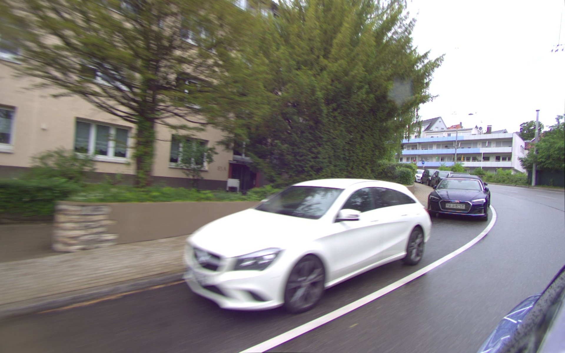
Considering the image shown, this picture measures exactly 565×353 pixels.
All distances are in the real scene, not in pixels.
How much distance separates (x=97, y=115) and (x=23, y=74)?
6532 mm

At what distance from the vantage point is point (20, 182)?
7.36m

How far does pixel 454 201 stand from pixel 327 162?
4.54 m

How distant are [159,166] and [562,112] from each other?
38.2 meters

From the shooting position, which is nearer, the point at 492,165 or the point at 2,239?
the point at 2,239

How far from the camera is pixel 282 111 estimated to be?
33.6ft

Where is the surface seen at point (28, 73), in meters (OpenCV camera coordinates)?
(-4.21, -1.61, 4.92)

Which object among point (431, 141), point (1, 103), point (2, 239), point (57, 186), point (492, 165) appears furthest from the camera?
point (431, 141)

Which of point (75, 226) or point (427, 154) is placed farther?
point (427, 154)

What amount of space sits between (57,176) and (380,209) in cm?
918

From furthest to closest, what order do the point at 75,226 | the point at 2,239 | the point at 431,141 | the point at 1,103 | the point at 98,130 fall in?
the point at 431,141 → the point at 98,130 → the point at 1,103 → the point at 2,239 → the point at 75,226

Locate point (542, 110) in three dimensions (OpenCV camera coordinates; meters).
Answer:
(29.80, -6.80, 33.02)

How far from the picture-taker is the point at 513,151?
57.3 m

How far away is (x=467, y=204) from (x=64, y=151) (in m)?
13.0

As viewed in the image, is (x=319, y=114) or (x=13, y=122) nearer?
(x=319, y=114)

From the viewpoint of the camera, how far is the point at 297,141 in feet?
29.0

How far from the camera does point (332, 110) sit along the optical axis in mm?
9005

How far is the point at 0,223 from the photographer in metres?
7.09

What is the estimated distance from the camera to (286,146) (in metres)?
8.80

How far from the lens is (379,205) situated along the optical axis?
14.3ft

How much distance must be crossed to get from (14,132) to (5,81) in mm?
1537

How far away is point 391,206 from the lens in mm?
4584

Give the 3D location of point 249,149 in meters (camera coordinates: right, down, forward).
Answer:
(-1.05, -0.82, 10.35)
